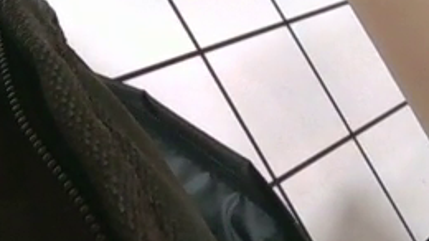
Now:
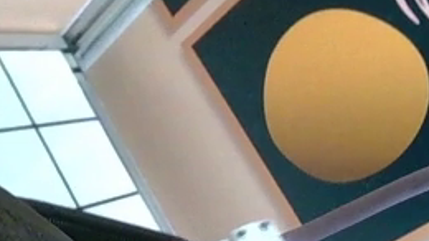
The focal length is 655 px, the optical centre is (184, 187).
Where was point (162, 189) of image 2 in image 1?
out of view
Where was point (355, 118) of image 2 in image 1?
out of view
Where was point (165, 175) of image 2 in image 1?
out of view
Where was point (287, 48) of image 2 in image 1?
out of view
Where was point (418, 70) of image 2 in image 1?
out of view
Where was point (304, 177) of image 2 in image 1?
out of view
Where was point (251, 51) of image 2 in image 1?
out of view
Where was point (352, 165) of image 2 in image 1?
out of view
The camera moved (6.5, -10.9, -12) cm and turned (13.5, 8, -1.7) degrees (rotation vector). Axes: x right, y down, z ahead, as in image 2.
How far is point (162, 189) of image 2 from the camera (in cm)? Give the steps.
In image 1: out of view, so can't triangulate
Depth by eye ~ 81.5 cm
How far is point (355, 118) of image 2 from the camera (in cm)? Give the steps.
In image 1: out of view, so can't triangulate
Depth by eye ~ 66.7 cm
